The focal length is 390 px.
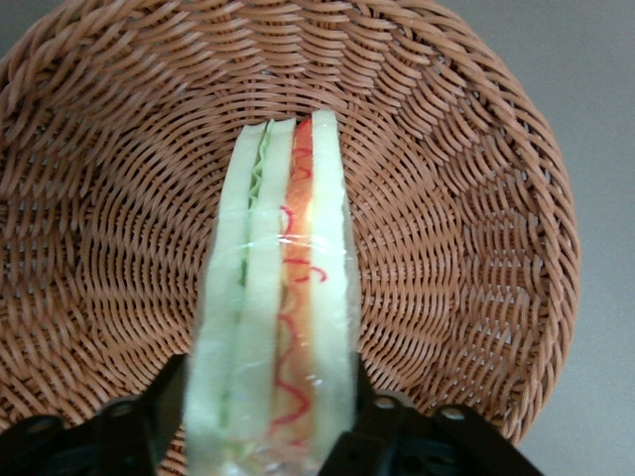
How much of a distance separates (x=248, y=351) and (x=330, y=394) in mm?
28

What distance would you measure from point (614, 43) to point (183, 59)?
0.24 metres

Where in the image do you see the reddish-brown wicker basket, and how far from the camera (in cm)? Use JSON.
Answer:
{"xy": [445, 198], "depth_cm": 21.1}

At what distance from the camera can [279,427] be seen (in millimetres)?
110

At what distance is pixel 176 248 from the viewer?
212 millimetres

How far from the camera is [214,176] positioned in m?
0.20

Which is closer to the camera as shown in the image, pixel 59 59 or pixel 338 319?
pixel 338 319

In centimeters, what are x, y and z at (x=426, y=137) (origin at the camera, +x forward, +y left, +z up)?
(20.1, -5.5, 5.5)

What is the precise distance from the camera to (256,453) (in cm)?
10.8

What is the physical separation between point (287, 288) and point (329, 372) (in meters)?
0.03

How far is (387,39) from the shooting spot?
0.17 m

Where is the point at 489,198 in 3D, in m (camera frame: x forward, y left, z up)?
(0.195, -0.086, 0.023)

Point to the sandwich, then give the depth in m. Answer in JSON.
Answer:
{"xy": [282, 279], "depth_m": 0.128}

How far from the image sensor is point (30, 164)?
0.578ft

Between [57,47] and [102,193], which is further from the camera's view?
[102,193]

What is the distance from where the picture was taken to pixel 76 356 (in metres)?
0.21

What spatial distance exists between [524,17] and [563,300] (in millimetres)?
157

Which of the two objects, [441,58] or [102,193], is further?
[102,193]

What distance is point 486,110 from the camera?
16.9cm
